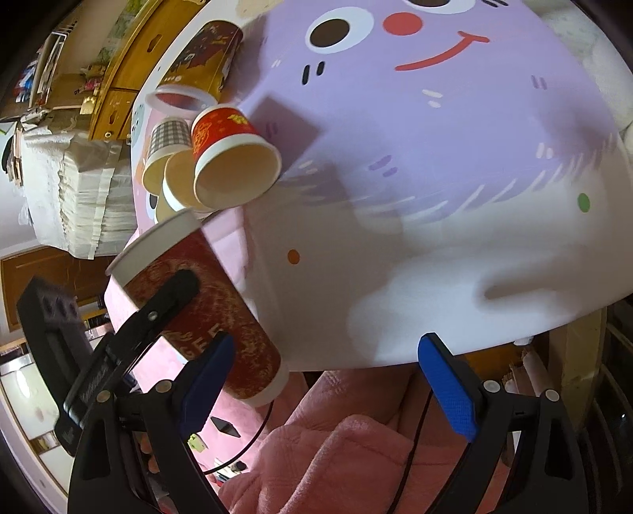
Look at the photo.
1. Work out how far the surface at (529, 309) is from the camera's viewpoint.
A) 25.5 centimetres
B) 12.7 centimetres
B)
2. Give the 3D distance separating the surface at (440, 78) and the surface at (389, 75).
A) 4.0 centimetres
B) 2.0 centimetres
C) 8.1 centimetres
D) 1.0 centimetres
A)
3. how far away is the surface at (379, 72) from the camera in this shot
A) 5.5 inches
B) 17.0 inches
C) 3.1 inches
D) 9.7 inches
A)
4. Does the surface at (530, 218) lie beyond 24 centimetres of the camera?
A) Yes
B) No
B)
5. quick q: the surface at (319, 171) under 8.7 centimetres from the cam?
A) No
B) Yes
A)
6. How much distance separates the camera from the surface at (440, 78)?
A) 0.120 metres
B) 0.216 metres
A)
